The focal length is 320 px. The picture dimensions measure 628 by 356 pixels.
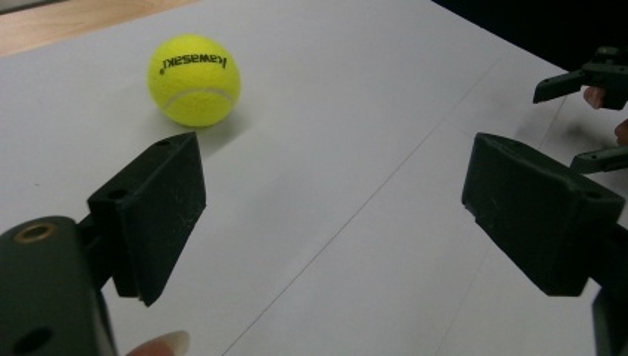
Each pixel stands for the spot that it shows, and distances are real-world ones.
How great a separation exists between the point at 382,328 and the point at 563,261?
0.478ft

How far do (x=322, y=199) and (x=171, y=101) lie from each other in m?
0.127

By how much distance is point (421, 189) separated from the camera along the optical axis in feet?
0.879

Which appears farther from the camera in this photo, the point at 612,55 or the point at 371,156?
the point at 612,55

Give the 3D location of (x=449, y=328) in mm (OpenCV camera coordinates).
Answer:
(86, 96, 203)

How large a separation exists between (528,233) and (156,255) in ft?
0.289

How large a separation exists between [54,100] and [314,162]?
0.210m

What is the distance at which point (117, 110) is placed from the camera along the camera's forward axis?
0.256m

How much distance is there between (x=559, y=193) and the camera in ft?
0.226

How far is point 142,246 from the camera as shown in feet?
0.227

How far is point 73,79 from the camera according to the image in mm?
267

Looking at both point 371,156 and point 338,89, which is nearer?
point 371,156

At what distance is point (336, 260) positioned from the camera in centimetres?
21.5

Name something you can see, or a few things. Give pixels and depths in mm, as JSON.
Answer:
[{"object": "loose yellow felt tennis ball", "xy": [193, 77], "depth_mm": 214}]

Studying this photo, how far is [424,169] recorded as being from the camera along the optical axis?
282 mm

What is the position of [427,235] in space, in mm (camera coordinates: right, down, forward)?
(85, 43, 242)

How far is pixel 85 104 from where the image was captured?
253 mm

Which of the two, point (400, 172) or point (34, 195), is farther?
point (400, 172)
